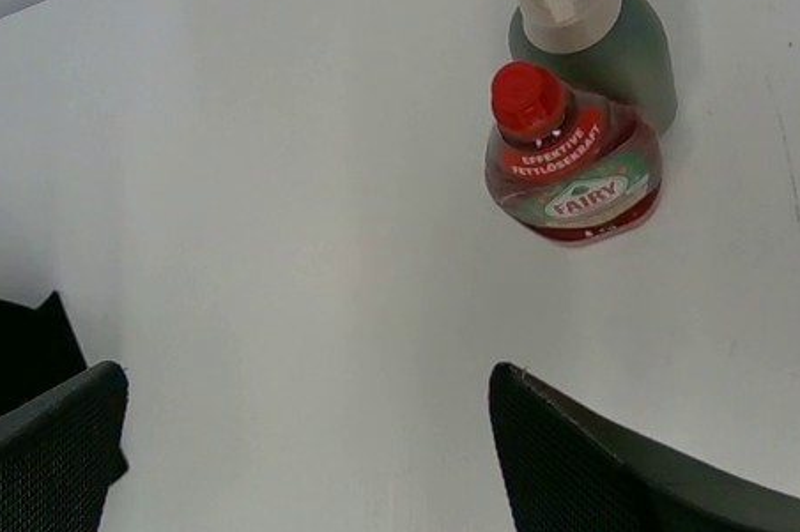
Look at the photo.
<question>Is the red cap's width under 2 cm?</question>
<answer>No.</answer>
<question>What distance is the red bottle from the camera at? [centimeters] Leave out the unit.</question>
<answer>31.6</answer>
<question>In the actual world, the red cap seen at 528,96 is how far from the red bottle seen at 572,154? [centimeters] Leave out the unit.</question>
<answer>4.7</answer>
